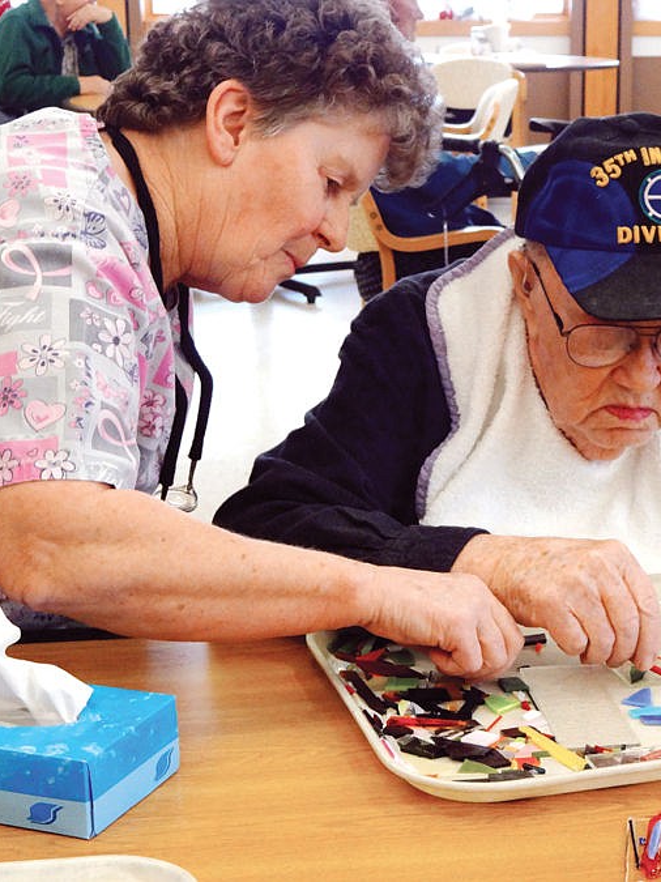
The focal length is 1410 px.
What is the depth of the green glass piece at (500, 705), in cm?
115.7
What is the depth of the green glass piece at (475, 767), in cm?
104.8
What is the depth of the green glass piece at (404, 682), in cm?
120.0
